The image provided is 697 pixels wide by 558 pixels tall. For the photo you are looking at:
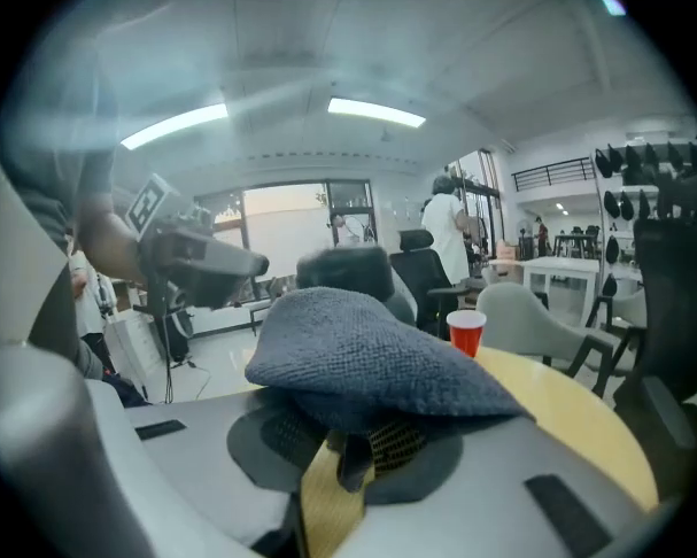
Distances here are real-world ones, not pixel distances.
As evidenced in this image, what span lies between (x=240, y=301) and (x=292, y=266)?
1174 mm

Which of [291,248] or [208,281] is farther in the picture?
[291,248]

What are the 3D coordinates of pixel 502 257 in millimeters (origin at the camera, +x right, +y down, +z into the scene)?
(5494, -840, 5031)

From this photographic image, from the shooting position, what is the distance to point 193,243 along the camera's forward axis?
0.150m

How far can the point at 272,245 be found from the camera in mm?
3124

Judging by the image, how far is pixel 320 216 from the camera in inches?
133.13

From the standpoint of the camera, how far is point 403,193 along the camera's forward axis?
3.633 metres

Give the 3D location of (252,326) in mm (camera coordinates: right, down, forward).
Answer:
(-1660, 802, 2709)

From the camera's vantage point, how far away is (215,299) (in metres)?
0.197

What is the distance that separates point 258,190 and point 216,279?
3577 mm

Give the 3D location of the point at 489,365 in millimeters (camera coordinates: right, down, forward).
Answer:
(255, 153, 239)

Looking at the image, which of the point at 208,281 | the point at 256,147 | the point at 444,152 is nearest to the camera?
the point at 208,281

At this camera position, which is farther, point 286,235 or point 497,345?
point 286,235

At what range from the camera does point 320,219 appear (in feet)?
11.113

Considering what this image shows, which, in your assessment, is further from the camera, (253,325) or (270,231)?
(270,231)

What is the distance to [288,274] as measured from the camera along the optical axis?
10.678 ft

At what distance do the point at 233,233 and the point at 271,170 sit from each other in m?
1.344

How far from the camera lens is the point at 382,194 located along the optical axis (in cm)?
350.4

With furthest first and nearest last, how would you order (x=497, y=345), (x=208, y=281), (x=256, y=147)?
1. (x=256, y=147)
2. (x=497, y=345)
3. (x=208, y=281)

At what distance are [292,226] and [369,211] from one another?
1.656 m

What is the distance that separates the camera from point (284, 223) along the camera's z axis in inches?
124.42

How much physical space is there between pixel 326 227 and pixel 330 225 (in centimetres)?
8.4

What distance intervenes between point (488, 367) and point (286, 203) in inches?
142.20
